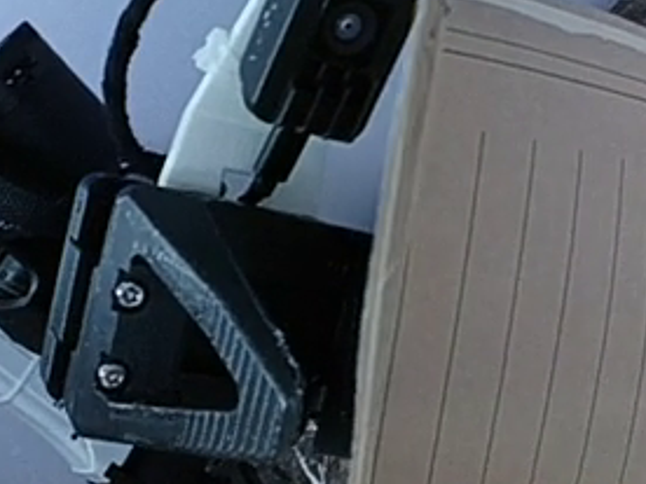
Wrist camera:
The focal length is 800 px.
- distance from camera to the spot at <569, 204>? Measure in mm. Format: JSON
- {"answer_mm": 161}
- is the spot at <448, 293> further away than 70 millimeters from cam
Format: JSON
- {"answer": true}
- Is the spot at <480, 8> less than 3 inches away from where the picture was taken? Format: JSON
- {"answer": false}
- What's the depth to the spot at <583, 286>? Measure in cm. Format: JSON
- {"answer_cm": 16.5}
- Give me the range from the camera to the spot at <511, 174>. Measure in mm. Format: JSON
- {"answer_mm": 156}
